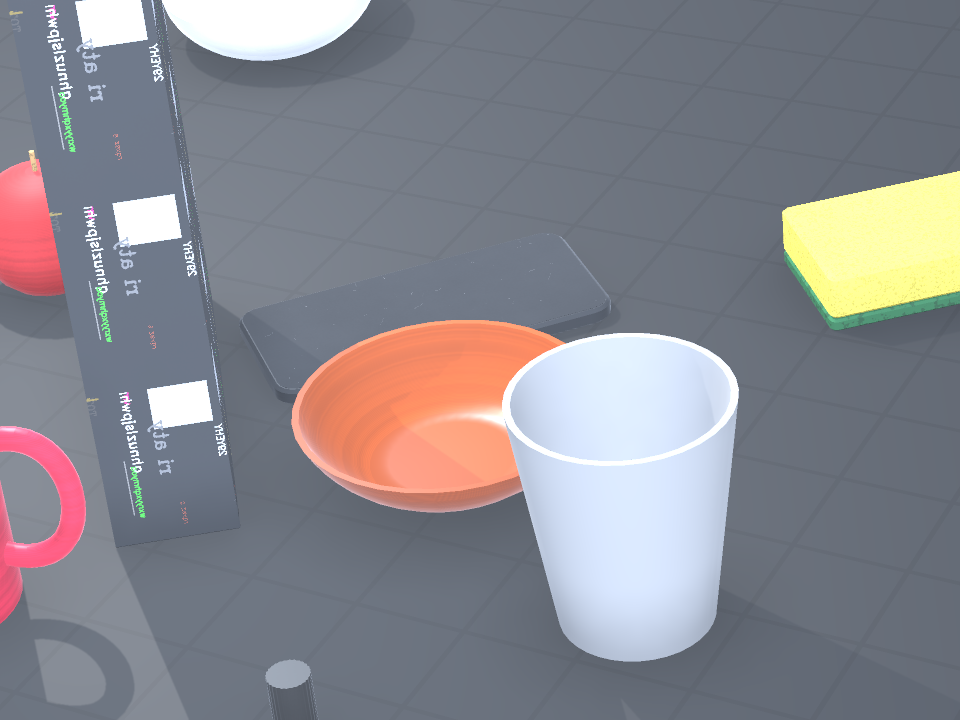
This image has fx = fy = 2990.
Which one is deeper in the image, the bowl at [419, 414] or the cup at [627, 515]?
the bowl
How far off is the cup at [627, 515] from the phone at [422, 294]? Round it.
1 foot
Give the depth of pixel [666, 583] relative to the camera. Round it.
4 feet
